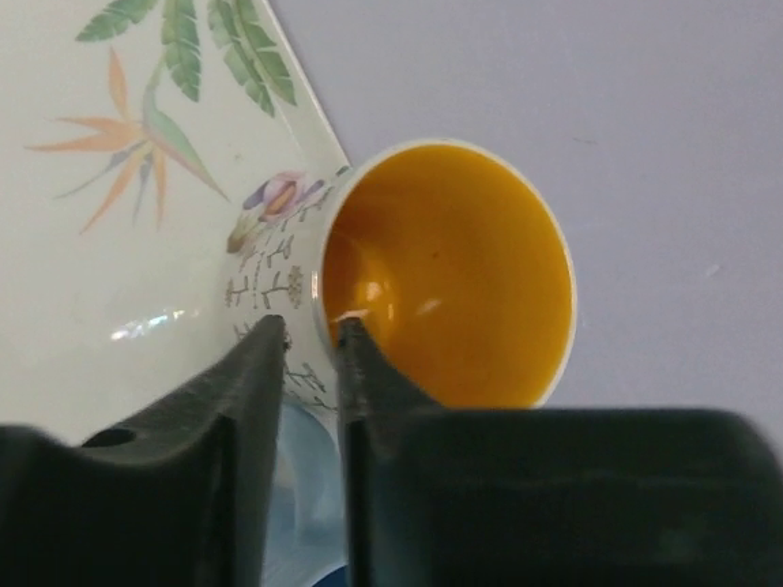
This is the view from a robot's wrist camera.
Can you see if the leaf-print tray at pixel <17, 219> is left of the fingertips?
yes
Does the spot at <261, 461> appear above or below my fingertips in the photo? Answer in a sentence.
The spot at <261, 461> appears below the fingertips in the photo.
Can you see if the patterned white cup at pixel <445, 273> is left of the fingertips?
no
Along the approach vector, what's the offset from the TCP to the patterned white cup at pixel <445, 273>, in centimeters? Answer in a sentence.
Measured along the approach axis, the fingertips are short of the patterned white cup at pixel <445, 273> by 6.1 cm.
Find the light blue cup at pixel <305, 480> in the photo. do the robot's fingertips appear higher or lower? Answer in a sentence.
In the photo, the robot's fingertips appear higher than the light blue cup at pixel <305, 480>.
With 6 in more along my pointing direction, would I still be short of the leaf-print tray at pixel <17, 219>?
no
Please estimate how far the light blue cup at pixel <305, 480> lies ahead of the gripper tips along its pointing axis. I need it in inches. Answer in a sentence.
Projected onto the approach axis, the distance from the fingertips to the light blue cup at pixel <305, 480> comes to 0.4 in.
